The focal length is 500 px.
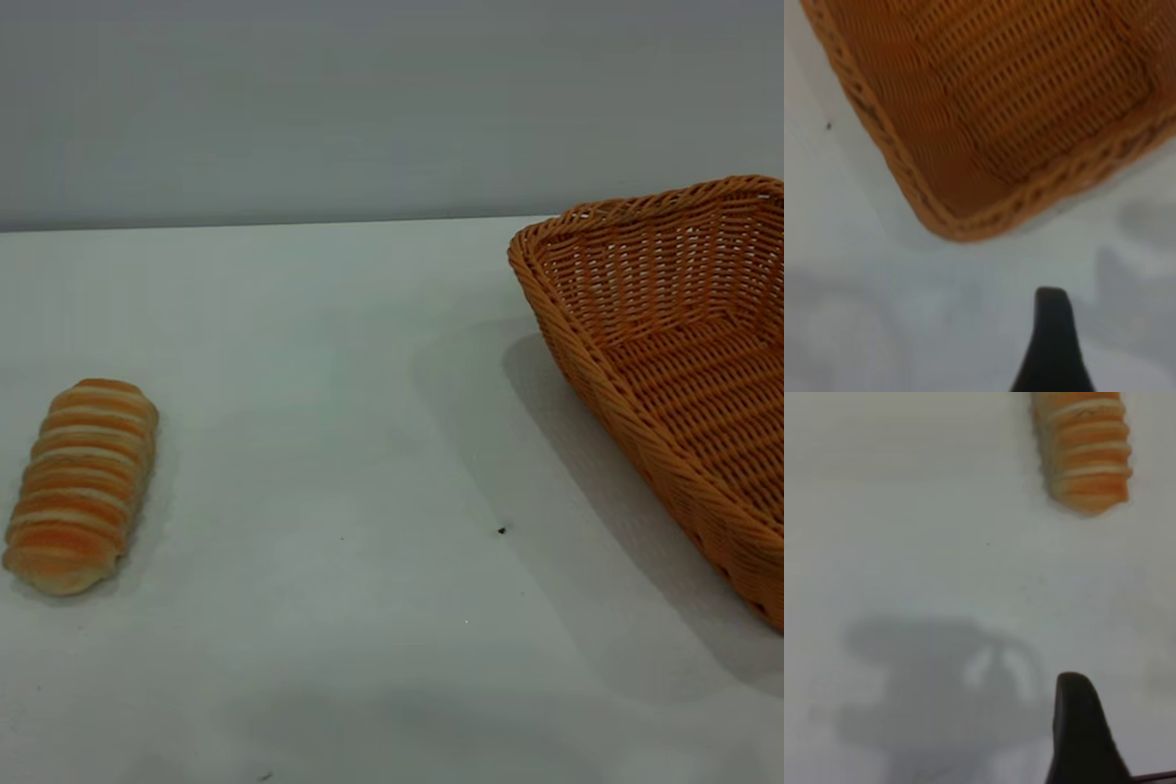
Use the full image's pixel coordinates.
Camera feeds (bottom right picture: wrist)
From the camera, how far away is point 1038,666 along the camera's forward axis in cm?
37.8

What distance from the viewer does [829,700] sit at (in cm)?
36.0

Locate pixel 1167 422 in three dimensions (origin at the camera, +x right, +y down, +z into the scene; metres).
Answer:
(0.151, -0.133, 0.410)

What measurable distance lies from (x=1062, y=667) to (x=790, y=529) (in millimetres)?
227

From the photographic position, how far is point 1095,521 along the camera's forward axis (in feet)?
1.298

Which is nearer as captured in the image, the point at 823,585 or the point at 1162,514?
the point at 823,585

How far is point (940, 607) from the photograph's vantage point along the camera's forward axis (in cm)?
37.5

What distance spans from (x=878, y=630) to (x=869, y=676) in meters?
0.034

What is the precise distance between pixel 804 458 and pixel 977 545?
144mm

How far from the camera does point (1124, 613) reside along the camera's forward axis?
389 millimetres

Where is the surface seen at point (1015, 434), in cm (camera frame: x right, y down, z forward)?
(2.8, -12.1, 39.7)

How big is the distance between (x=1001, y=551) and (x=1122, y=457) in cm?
11.0

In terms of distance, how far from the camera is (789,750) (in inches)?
13.92

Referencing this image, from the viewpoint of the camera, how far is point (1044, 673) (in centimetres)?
37.8

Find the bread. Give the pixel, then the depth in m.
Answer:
(1084,450), 0.358 m

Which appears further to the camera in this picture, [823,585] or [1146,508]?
[1146,508]

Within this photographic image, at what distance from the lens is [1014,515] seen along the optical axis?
389 mm
